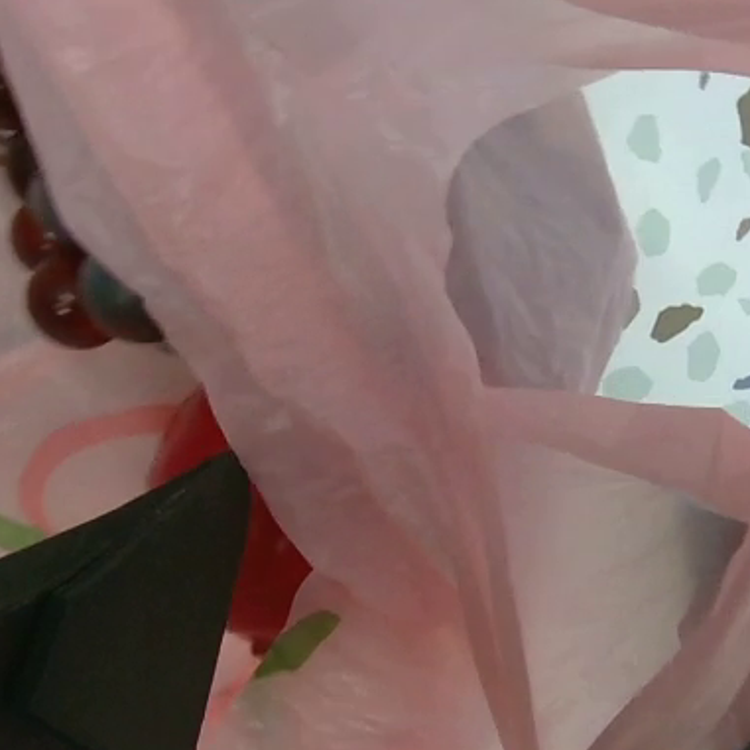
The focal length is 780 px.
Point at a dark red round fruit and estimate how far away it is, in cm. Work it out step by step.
Location: (52, 302)
Edge pixels: (46, 259), (76, 346)
Span in pixels = √((76 - 46)² + (346 - 259)²) = 92 px
Real span ≈ 1.8 cm
Distance = focal length × real span / span in pixels = 780 × 1.8 / 92 = 15.3 cm
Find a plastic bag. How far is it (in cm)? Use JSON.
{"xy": [262, 79], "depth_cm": 16.8}
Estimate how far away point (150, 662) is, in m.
0.10
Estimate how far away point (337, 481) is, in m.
0.15
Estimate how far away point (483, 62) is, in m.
0.20
